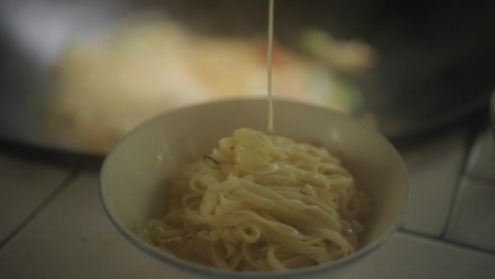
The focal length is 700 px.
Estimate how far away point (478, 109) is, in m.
0.586
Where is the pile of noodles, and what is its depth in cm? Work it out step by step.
Pixel: (261, 206)
Endpoints: (148, 222), (367, 200)
Size in pixels = √((367 - 148)² + (222 - 200)²) = 220 px
Real size ≈ 13.0 cm
Depth = focal length · real size / size in pixels = 700 · 13.0 / 220 = 41.4 cm
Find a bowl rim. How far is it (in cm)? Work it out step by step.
Pixel: (250, 273)
Endpoints: (100, 201), (404, 212)
Size in pixels = √((404 - 100)² + (212 - 201)²) = 304 px
Real size ≈ 15.3 cm
Depth = focal length · real size / size in pixels = 700 · 15.3 / 304 = 35.2 cm
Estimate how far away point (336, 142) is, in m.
0.463
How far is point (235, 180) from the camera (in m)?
0.404
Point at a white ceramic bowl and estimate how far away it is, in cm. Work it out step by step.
Pixel: (219, 121)
Endpoints: (102, 167), (406, 171)
Size in pixels = √((406 - 102)² + (171 - 167)²) = 304 px
Real size ≈ 19.4 cm
Depth = focal length · real size / size in pixels = 700 · 19.4 / 304 = 44.7 cm
